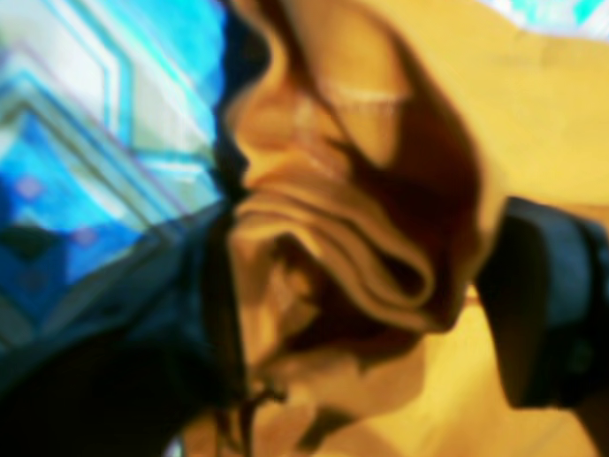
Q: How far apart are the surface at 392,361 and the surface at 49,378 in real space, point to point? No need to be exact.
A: 0.08 m or so.
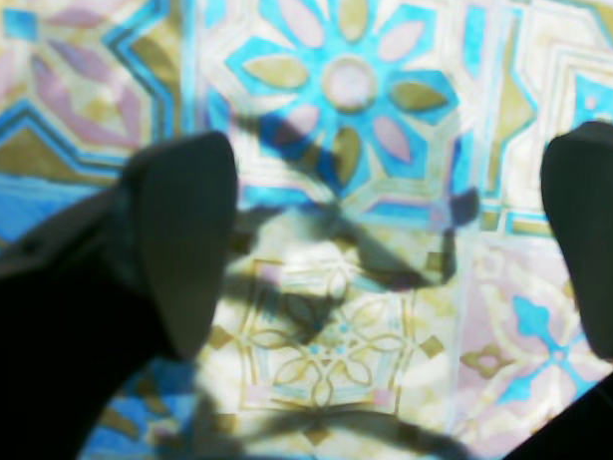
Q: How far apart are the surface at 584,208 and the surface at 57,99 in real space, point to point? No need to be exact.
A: 0.15 m or so.
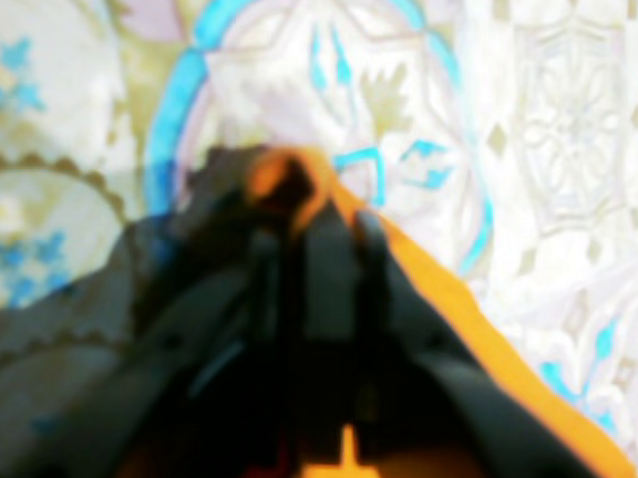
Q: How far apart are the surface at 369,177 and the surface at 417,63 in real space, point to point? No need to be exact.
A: 0.03 m or so.
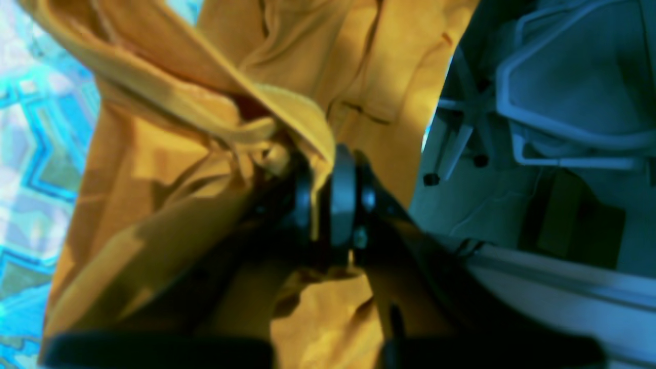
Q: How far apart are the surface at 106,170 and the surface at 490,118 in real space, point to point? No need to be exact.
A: 1.43 m or so.
